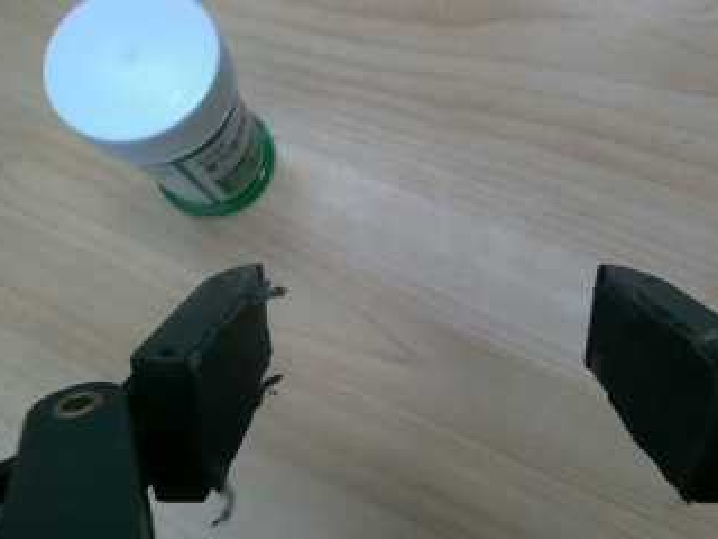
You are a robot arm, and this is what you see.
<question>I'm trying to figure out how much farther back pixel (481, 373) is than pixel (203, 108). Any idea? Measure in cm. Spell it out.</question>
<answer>three centimetres</answer>
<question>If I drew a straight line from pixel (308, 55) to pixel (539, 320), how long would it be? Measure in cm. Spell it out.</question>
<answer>twelve centimetres</answer>
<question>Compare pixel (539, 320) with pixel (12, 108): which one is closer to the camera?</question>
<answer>pixel (539, 320)</answer>
